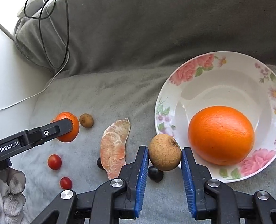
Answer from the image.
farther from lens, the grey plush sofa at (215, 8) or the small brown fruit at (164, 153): The grey plush sofa
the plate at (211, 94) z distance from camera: 8.7 inches
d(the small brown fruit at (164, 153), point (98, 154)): 7.7 inches
